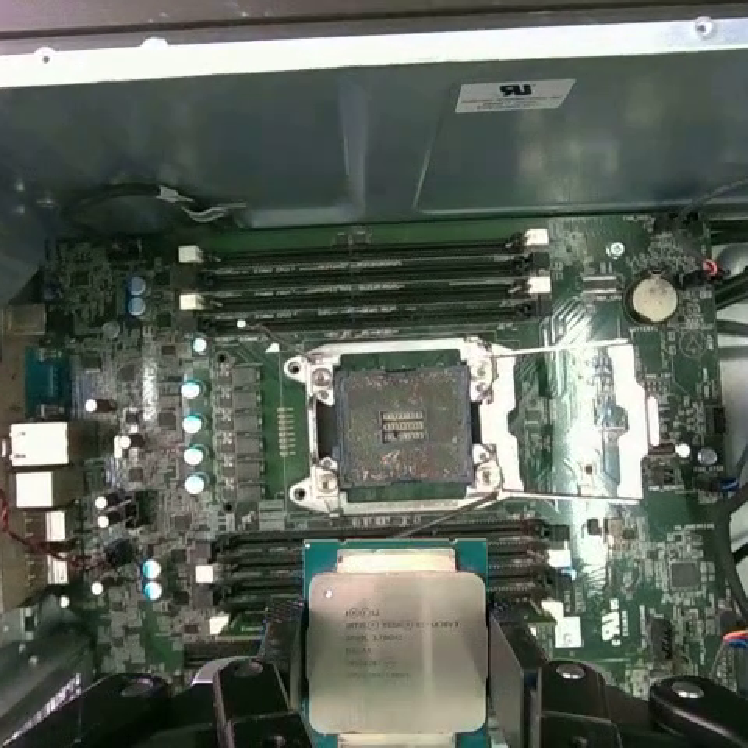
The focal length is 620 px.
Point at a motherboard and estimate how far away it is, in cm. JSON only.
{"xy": [290, 388], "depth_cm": 27.5}
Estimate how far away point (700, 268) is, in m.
0.274
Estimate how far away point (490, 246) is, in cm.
27.3
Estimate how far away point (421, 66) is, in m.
0.130
